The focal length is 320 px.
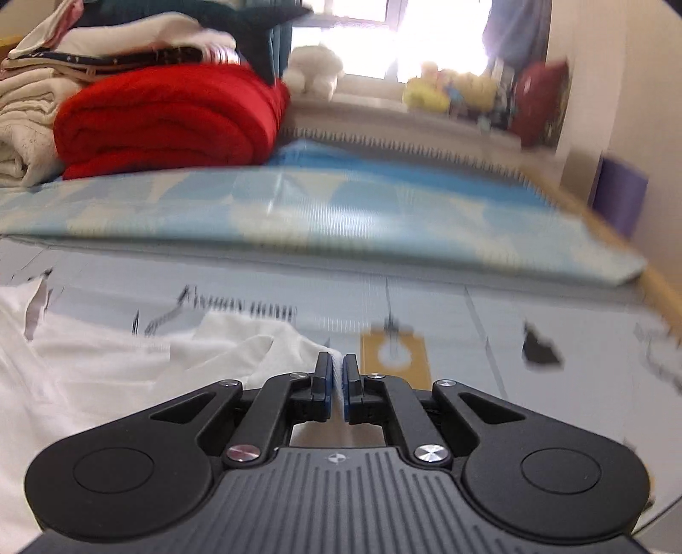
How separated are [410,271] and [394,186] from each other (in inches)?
10.98

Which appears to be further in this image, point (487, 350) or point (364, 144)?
point (364, 144)

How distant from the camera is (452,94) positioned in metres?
0.95

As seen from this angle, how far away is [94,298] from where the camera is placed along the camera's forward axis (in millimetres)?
273

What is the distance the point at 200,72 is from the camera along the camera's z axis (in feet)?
1.71

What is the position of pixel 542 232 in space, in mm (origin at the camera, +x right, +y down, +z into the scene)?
(400, -104, 525)

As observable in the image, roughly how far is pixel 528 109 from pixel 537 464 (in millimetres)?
1270

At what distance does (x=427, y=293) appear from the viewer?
0.34 m

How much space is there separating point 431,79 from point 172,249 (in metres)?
1.12

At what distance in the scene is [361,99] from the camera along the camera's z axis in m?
1.00

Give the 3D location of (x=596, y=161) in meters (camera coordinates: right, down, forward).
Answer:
(0.999, -0.483, 0.857)

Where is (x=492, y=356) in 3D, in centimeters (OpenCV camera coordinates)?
(14.6, 6.6, 27.1)

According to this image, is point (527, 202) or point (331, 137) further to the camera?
point (331, 137)

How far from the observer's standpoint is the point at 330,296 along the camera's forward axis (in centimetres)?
32.2

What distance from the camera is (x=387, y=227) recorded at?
17.50 inches

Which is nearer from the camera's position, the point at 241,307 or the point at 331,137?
the point at 241,307

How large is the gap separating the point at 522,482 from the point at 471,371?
0.752ft

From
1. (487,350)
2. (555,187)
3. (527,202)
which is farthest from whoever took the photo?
(555,187)

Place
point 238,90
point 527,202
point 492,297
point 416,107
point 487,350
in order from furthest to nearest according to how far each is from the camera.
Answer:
point 416,107
point 527,202
point 238,90
point 492,297
point 487,350

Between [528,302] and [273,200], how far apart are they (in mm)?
403

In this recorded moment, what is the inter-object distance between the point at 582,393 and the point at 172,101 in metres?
0.77

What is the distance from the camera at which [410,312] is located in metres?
0.31

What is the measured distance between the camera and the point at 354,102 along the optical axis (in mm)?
941
